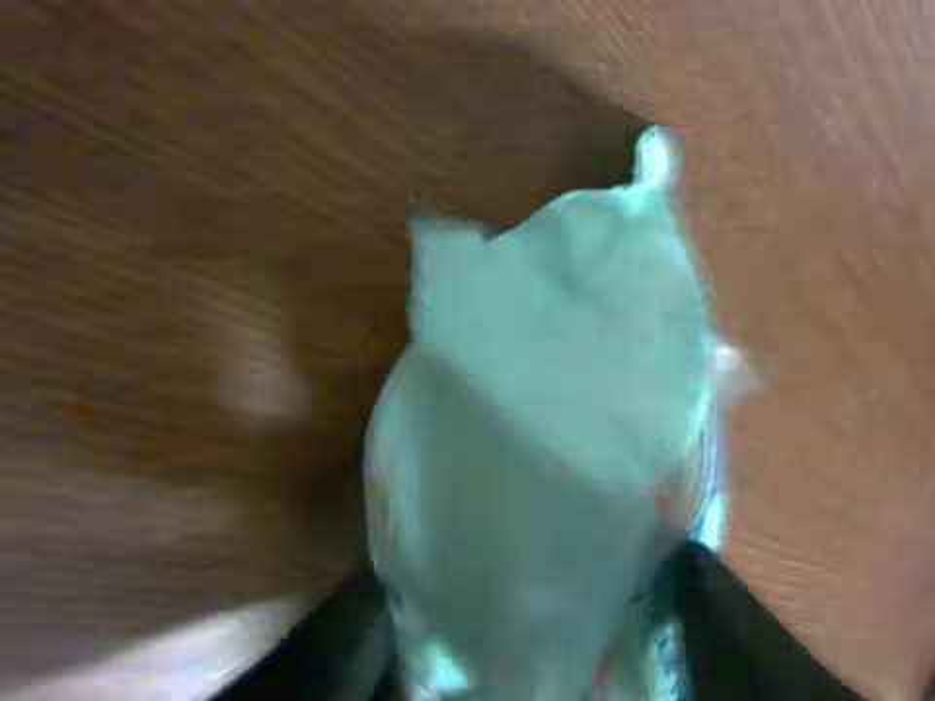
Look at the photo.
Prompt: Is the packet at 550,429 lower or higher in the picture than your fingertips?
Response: Higher.

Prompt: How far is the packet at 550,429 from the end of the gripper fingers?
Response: 2.8 centimetres.

